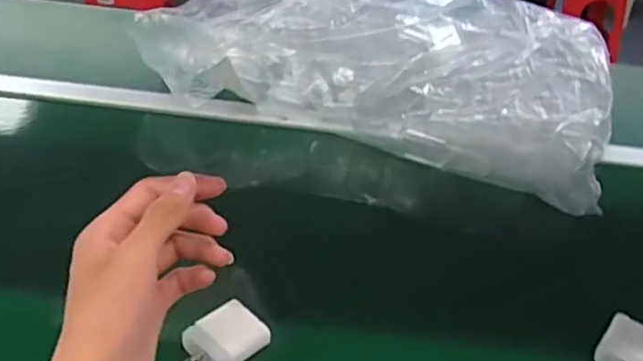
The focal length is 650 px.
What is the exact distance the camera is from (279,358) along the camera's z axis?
0.462 meters

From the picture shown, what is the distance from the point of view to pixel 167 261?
0.411 m

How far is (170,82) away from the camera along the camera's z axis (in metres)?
0.757

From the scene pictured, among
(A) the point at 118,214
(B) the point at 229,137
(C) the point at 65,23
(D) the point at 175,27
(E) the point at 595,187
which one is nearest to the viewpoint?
(A) the point at 118,214

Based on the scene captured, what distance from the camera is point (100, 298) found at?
333mm

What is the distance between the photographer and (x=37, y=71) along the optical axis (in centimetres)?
103.3

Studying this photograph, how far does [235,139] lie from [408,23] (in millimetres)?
255

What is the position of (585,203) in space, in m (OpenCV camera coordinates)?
(0.265, 0.022, 0.636)

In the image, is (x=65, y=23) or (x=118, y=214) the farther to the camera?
(x=65, y=23)

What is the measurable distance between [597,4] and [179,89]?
7.888ft

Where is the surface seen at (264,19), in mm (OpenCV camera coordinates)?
(-64, -185, 745)

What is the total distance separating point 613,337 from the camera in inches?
18.67

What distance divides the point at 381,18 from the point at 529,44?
7.15 inches

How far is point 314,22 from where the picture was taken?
0.761m

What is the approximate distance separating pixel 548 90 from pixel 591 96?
0.081 metres

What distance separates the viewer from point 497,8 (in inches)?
31.16

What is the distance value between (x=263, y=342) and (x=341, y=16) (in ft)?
1.469

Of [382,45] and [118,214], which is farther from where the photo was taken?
[382,45]

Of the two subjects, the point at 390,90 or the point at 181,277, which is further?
the point at 390,90

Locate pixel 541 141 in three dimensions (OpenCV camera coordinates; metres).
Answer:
(0.229, -0.041, 0.663)

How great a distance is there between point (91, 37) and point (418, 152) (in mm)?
572

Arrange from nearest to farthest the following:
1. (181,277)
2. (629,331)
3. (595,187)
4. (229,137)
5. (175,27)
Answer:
1. (181,277)
2. (629,331)
3. (595,187)
4. (175,27)
5. (229,137)

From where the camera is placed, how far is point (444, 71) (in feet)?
2.394
